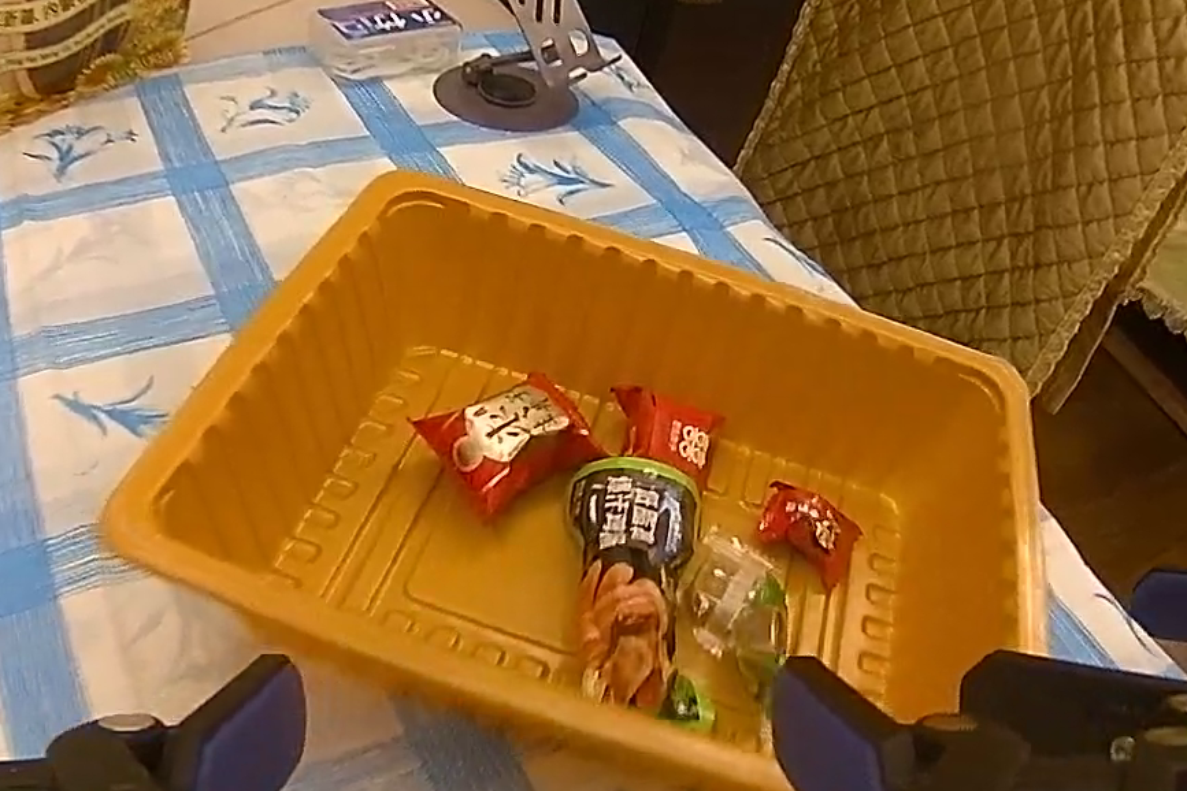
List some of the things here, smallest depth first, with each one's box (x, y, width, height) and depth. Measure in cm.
- black snack tube: [568, 457, 130, 255]; 35.0 cm
- red snack packet: [412, 372, 190, 148]; 35.5 cm
- red snack packet: [756, 482, 105, 108]; 36.2 cm
- red snack packet: [612, 386, 112, 105]; 37.1 cm

